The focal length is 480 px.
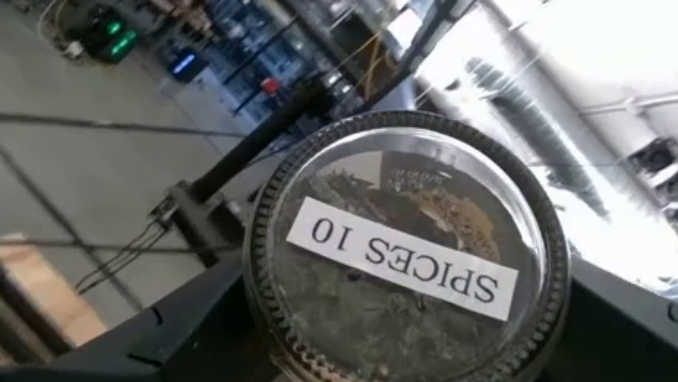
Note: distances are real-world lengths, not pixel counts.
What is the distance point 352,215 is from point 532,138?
4654 mm

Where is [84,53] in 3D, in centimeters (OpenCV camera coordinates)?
(-225.7, -122.0, 416.7)

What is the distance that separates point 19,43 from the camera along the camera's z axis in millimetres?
3317

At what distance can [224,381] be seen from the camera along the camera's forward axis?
0.08 m

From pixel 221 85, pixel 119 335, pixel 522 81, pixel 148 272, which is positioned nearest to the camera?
pixel 119 335

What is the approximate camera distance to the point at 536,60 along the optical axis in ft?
13.04

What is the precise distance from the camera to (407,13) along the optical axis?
4.76 meters

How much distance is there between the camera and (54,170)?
2.61 metres

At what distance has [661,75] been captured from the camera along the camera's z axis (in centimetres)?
296.2

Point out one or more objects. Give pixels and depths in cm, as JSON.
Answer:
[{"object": "spice jar", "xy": [403, 258], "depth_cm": 8.3}]

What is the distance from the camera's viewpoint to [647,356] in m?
0.07

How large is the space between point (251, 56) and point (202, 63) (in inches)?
23.56

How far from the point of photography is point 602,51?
10.636 feet

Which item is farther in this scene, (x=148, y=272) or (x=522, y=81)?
(x=522, y=81)

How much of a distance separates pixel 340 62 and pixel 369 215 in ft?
17.65

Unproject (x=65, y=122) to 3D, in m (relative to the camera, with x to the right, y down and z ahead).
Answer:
(-1.781, -0.448, 3.075)

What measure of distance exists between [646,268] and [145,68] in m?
5.49

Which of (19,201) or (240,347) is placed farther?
(19,201)
